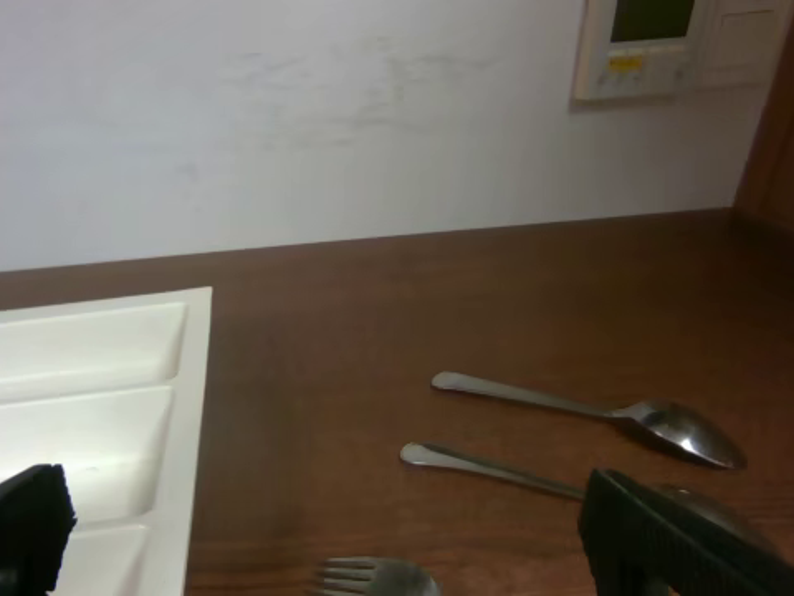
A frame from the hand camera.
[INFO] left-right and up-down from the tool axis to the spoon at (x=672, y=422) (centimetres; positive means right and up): [21.0, -13.0]
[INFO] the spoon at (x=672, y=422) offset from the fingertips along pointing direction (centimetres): 18.8
